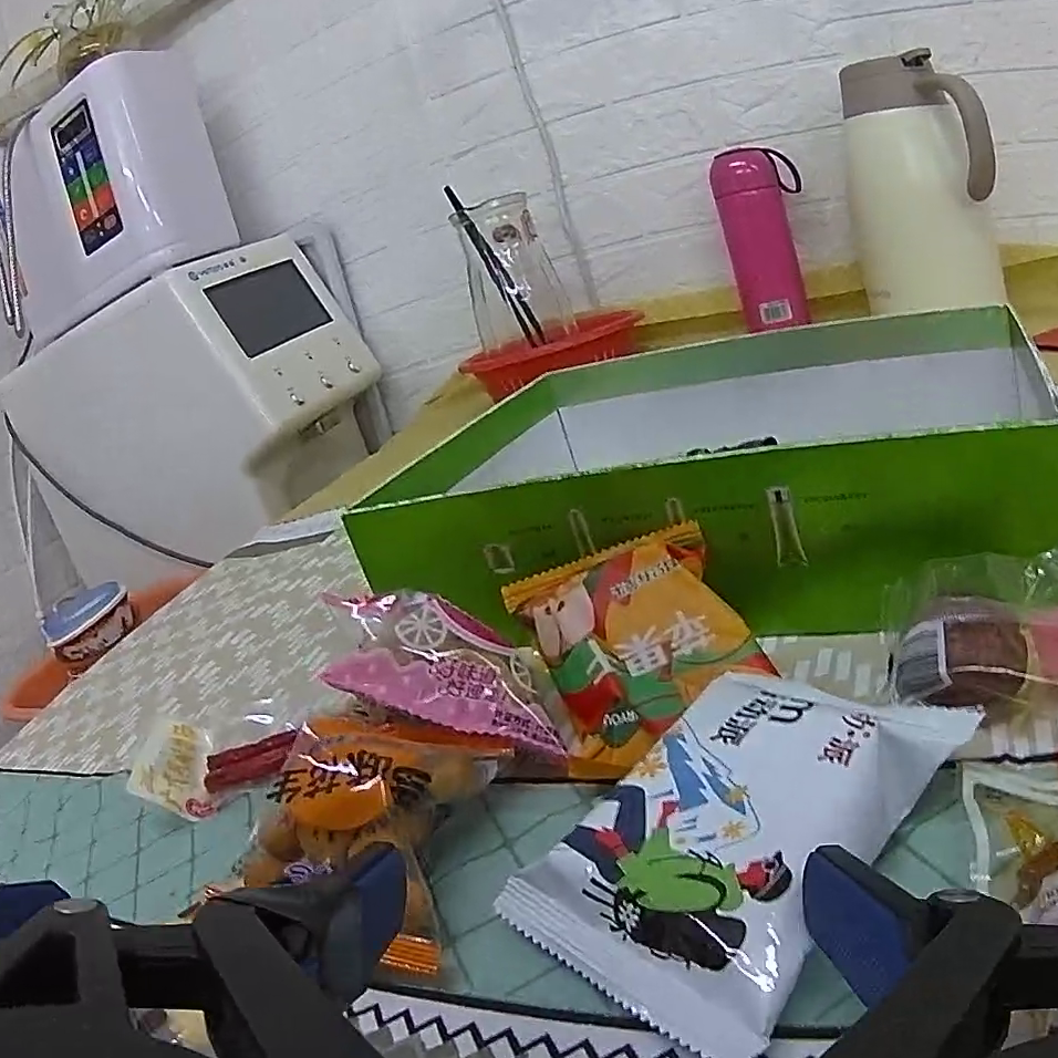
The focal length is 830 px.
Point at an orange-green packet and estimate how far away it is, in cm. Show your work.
Position in the image: (631, 633)
Edge pixels: (555, 683), (730, 607)
Size in the image = √((730 − 555)² + (683 − 607)²) = 191 px
Real size ≈ 6.1 cm
Depth = focal length × real size / size in the image = 830 × 6.1 / 191 = 26.5 cm
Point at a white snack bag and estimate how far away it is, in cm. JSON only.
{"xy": [667, 898], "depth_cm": 17.2}
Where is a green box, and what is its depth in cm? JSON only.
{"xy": [839, 453], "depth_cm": 24.1}
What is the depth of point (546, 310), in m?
0.726
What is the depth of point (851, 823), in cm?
17.4
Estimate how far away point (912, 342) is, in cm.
39.8
